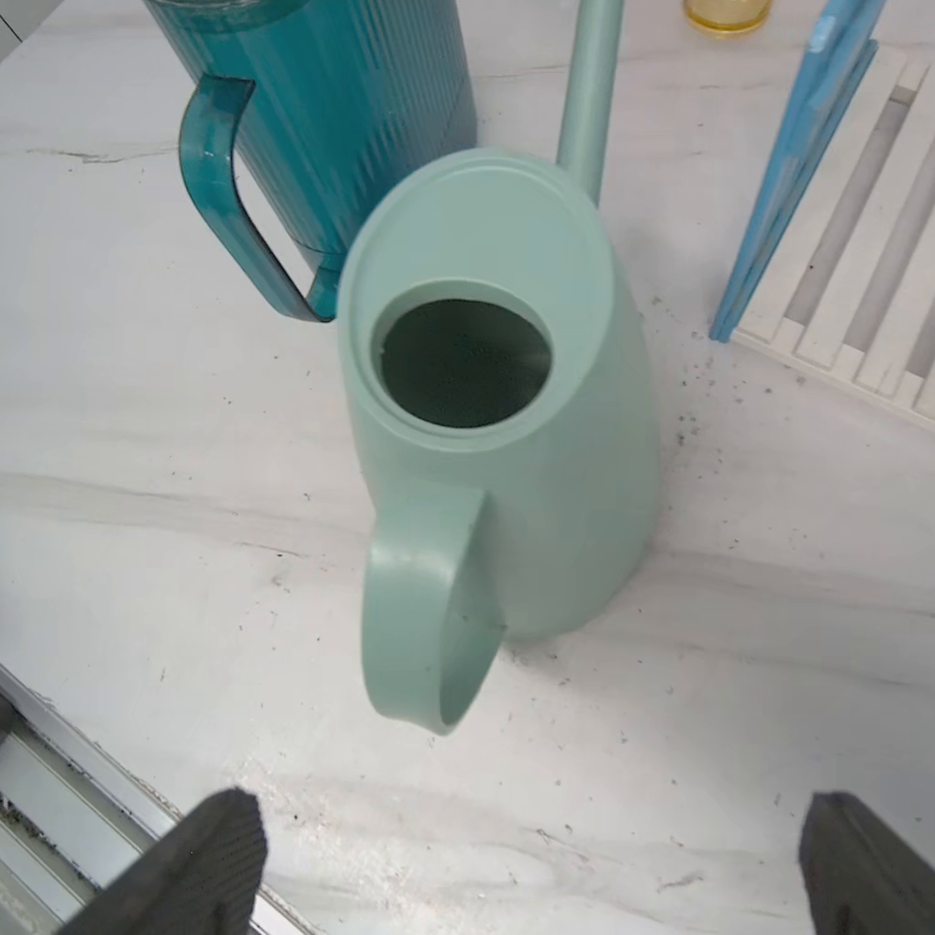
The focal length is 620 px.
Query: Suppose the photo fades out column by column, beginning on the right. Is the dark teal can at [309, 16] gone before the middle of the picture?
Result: no
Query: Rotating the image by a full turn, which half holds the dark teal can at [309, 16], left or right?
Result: left
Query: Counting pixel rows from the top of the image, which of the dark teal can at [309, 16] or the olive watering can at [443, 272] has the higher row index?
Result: the olive watering can
